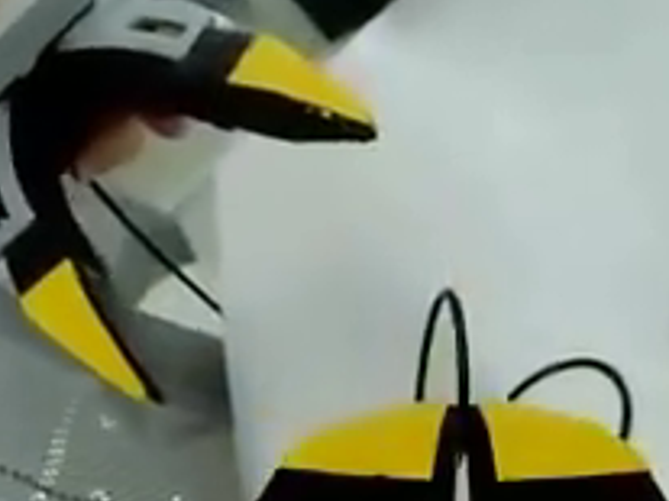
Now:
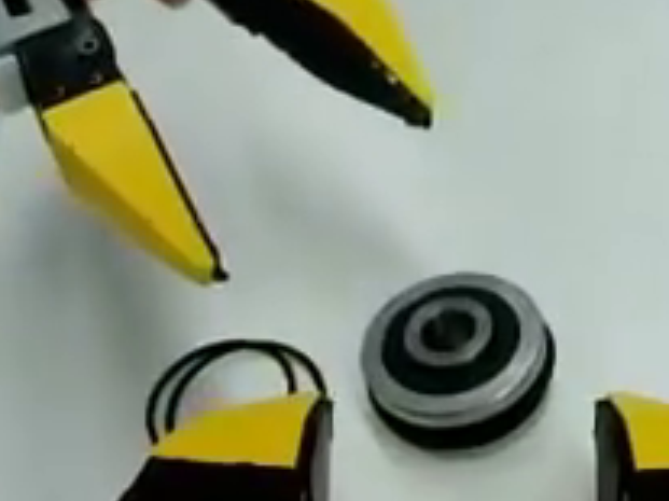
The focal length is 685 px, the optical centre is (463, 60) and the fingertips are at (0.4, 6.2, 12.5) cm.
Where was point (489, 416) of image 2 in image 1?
out of view
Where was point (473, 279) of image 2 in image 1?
out of view
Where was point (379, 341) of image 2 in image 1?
out of view
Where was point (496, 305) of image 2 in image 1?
out of view
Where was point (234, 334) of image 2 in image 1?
[544, 362]
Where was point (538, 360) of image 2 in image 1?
out of view
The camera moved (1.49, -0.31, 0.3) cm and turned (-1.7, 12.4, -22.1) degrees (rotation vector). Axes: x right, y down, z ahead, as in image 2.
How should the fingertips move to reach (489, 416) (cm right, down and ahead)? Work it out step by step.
In image 1: out of view, so can't triangulate
Estimated depth ≈ 12.4 cm
Right of the camera ≈ 0.5 cm
Down from the camera ≈ 7.1 cm
Offset = (right, down, depth) - fingertips = (0.5, 7.1, 12.4) - (0.4, 6.2, 12.5) = (0.1, 0.9, -0.1) cm
Would the fingertips close on that exact spot? yes
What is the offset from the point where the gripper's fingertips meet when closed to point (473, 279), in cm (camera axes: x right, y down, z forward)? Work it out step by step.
In image 1: out of view, so can't triangulate
Estimated depth ≈ 15.4 cm
Right of the camera ≈ 0.2 cm
Down from the camera ≈ 5.1 cm
Offset = (right, down, depth) - fingertips = (0.2, 5.1, 15.4) - (0.4, 6.2, 12.5) = (-0.2, -1.1, 2.9) cm
Would the fingertips close on that exact spot? no
